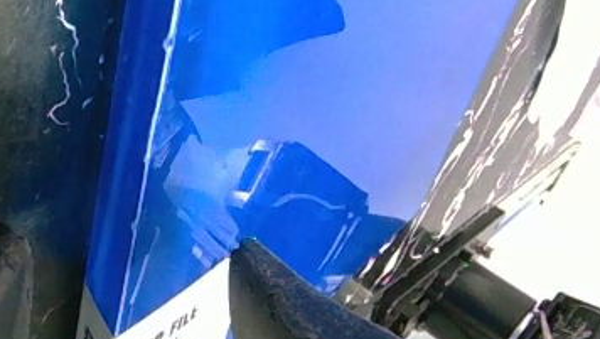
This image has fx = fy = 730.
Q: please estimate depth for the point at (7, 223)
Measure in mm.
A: Its depth is about 135 millimeters.
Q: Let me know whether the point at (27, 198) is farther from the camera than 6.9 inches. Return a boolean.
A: false
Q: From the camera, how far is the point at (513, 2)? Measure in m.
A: It's about 0.325 meters away.
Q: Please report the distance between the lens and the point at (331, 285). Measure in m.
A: About 0.333 meters from the camera.
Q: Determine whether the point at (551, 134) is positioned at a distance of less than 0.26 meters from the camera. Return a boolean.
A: false
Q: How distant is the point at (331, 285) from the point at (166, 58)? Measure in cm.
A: approx 21.6 centimeters
